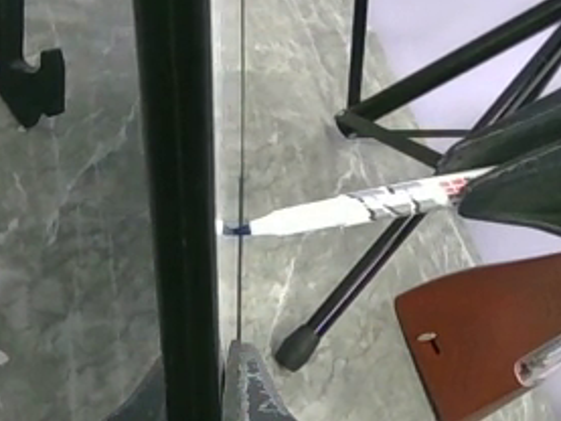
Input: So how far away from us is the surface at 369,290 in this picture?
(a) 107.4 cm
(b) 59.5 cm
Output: b
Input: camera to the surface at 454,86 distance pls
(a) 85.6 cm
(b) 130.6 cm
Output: a
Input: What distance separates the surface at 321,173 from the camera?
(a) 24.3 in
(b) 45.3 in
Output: a
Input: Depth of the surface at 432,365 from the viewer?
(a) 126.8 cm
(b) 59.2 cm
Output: b
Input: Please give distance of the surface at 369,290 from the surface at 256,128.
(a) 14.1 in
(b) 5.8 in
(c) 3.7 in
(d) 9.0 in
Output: b
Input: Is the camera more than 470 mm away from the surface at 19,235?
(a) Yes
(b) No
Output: b
